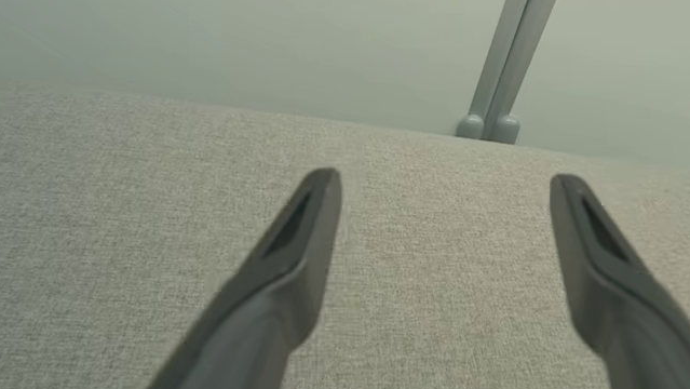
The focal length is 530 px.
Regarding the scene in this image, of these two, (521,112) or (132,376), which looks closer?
(132,376)

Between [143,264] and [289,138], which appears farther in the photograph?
[289,138]

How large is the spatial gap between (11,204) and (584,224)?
281mm

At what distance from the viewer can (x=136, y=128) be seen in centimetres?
35.7

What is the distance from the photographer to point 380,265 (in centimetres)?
28.7

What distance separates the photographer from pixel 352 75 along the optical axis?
66.9cm

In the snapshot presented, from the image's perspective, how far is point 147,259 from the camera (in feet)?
0.88

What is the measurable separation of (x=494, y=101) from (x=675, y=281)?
0.46 m

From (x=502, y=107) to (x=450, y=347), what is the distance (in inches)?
22.06

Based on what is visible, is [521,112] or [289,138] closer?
[289,138]

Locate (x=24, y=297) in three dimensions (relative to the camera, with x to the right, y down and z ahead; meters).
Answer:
(-0.132, 0.043, 0.243)

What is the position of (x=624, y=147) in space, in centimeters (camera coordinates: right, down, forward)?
(45.6, -7.5, 80.4)

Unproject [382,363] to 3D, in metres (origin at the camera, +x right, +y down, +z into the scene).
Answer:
(0.018, 0.075, 0.239)

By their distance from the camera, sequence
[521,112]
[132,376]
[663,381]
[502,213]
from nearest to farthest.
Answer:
[663,381] < [132,376] < [502,213] < [521,112]

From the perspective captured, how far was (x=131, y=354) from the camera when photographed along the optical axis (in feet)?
0.75

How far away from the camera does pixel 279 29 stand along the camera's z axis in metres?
0.62

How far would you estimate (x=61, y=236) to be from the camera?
0.27 metres

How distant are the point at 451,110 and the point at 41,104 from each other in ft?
1.61

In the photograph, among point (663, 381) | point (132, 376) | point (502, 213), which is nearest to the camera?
point (663, 381)

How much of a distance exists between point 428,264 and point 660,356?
225 mm

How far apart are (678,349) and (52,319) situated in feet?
0.78

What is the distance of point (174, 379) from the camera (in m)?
0.07

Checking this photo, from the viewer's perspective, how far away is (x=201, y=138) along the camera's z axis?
1.183 ft
